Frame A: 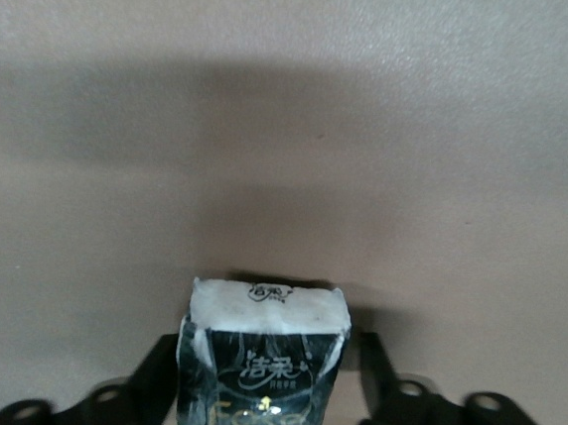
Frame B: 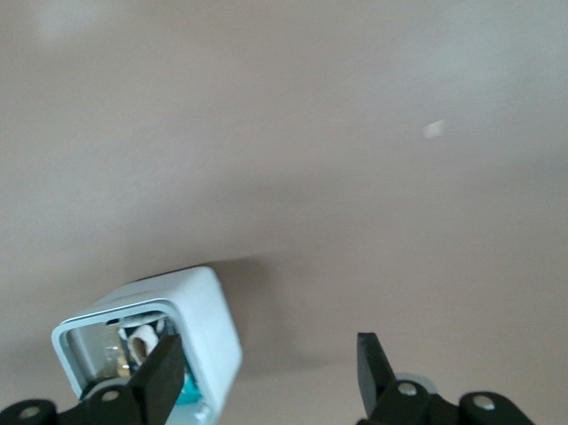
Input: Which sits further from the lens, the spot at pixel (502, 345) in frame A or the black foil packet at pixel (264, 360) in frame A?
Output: spot at pixel (502, 345) in frame A
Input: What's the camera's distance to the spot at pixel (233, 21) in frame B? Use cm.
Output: 42.3
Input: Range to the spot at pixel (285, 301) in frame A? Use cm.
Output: 11.9
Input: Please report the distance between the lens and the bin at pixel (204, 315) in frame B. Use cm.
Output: 42.8
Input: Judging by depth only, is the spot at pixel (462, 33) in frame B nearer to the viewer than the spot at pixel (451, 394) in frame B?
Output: Yes.
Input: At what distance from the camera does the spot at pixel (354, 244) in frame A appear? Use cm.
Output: 13.6
